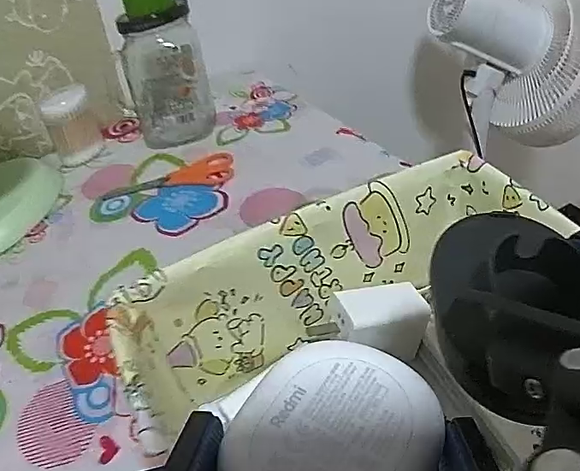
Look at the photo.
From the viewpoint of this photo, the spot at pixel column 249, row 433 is 10.3 cm away.
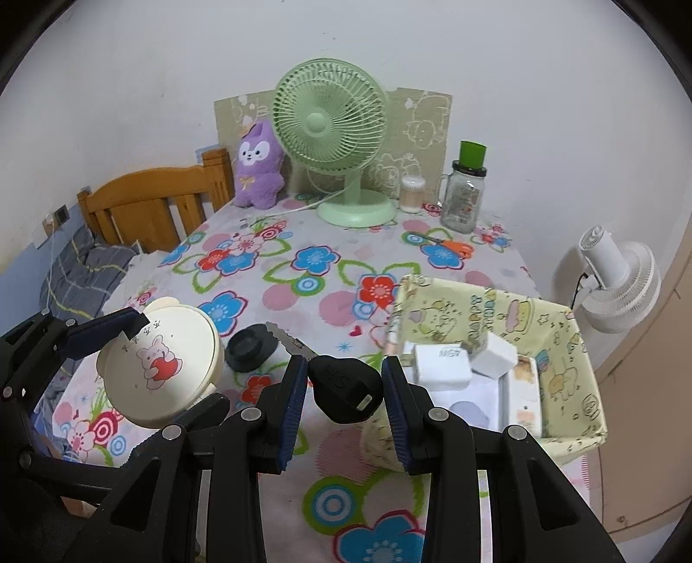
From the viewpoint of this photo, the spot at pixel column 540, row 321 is 22.4 cm away.
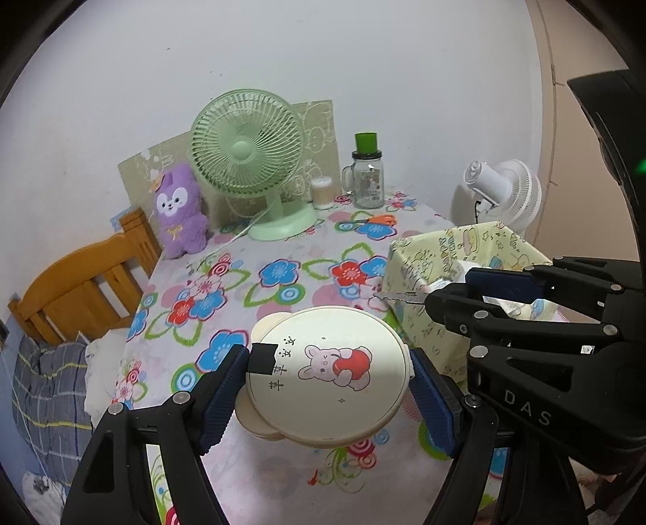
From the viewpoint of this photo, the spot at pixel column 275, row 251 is 49.1 cm away.
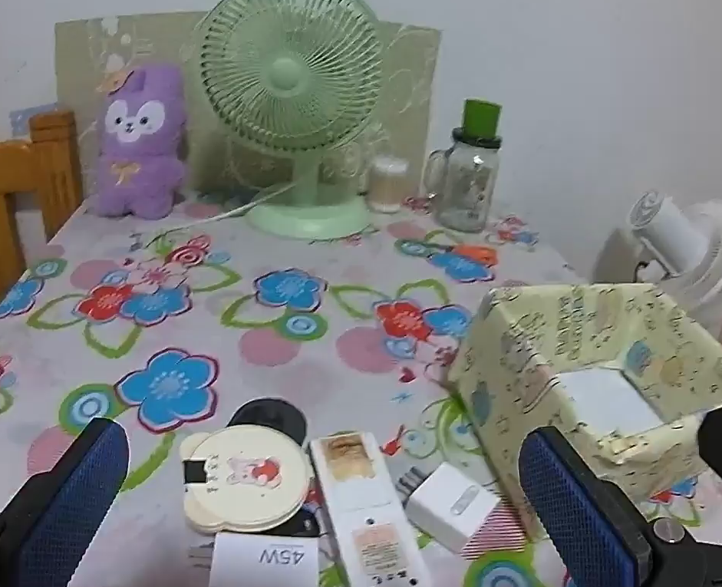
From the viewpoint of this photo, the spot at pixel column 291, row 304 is 46.6 cm away.
